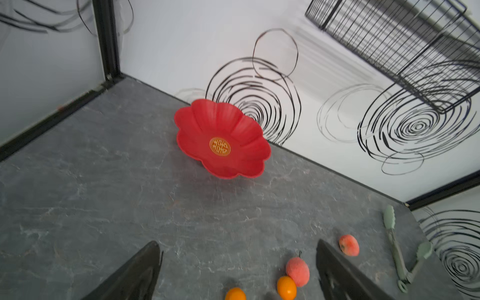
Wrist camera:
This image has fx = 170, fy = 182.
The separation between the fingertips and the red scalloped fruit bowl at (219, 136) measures 40 centimeters.
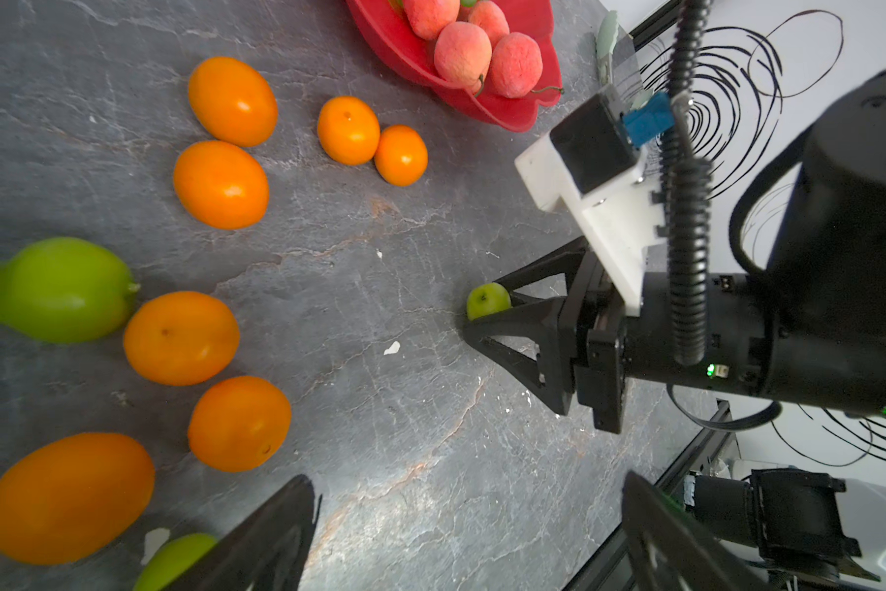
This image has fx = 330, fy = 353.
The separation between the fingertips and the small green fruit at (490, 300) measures 14 centimeters.
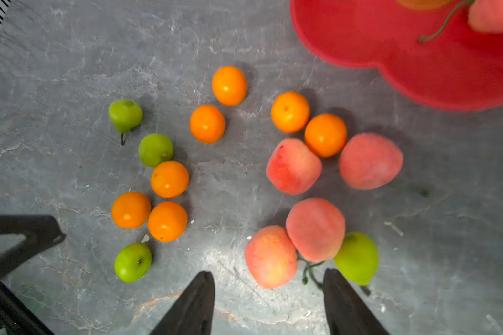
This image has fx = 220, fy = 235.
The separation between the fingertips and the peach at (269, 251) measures 7 centimeters.
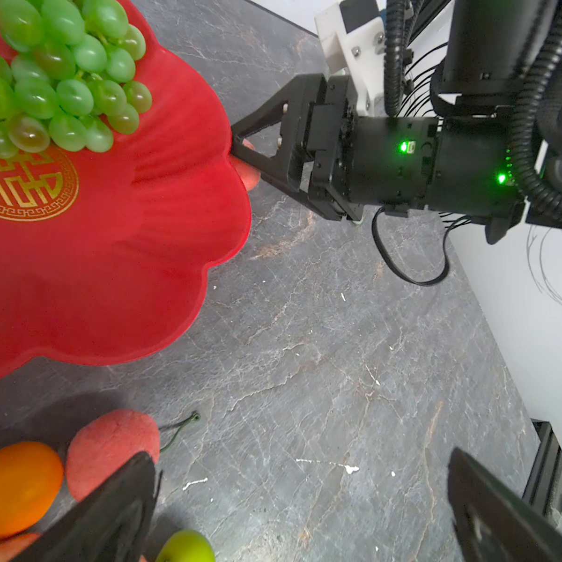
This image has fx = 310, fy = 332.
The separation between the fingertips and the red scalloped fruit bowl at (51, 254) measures 18 centimeters.
